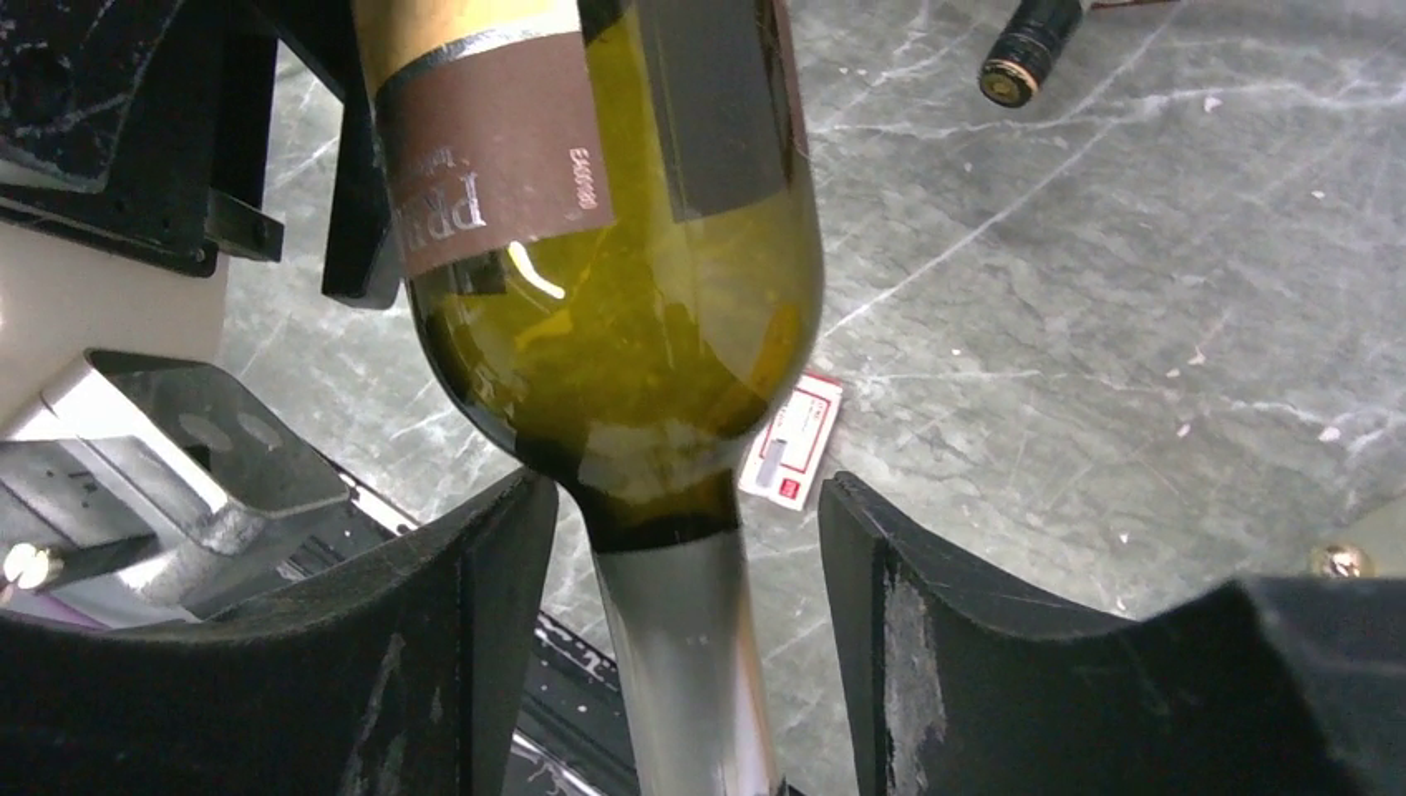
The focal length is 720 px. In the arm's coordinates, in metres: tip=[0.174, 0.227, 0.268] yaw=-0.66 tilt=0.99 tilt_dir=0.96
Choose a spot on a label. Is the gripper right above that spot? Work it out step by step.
Label: pixel (788, 448)
Spot straight below the gripper: (688, 484)
Offset right in the image ~ 0.022 m
Offset up in the image ~ 0.019 m
Image right, in the arm's axes = (cos(yaw), sin(yaw)) = (cos(-0.66), sin(-0.66)) = (0.790, -0.613)
Image up, in the arm's axes = (-sin(yaw), cos(yaw)) = (0.613, 0.790)
Move = offset right * image right + offset up * image up = 0.022 * (0.790, -0.613) + 0.019 * (0.613, 0.790) = (0.029, 0.002) m
New position = tip + move = (0.174, 0.227) + (0.029, 0.002) = (0.203, 0.229) m
Distance to move = sqrt(0.029**2 + 0.002**2) = 0.029 m
Lined up (within 0.02 m)? 0.029 >= 0.02, so no
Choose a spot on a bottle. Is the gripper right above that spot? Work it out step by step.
Bottle: pixel (592, 128)
Spot straight below the gripper: (688, 484)
Offset right in the image ~ -0.007 m
Offset up in the image ~ 0.049 m
Image right, in the arm's axes = (cos(yaw), sin(yaw)) = (cos(-0.66), sin(-0.66)) = (0.790, -0.613)
Image up, in the arm's axes = (-sin(yaw), cos(yaw)) = (0.613, 0.790)
Move = offset right * image right + offset up * image up = -0.007 * (0.790, -0.613) + 0.049 * (0.613, 0.790) = (0.025, 0.043) m
New position = tip + move = (0.174, 0.227) + (0.025, 0.043) = (0.199, 0.270) m
Distance to move = sqrt(0.025**2 + 0.043**2) = 0.050 m
Lined up (within 0.02 m)? 0.050 >= 0.02, so no
